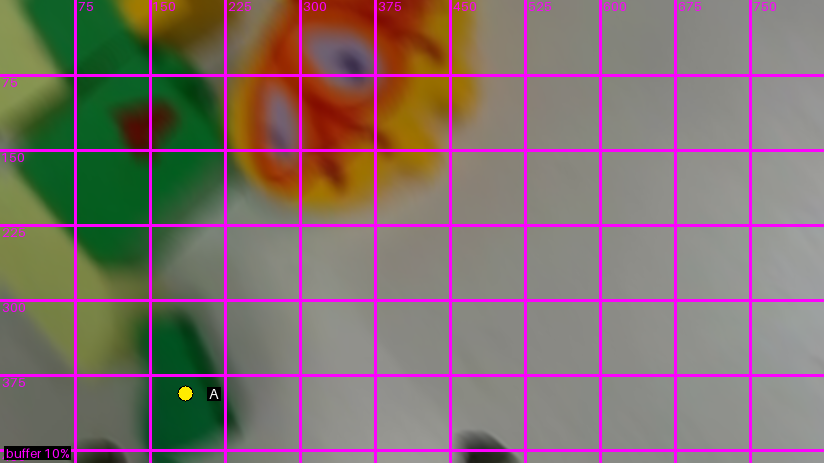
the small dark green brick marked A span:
0.032 metres
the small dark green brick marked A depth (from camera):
0.242 metres
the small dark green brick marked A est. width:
0.019 metres
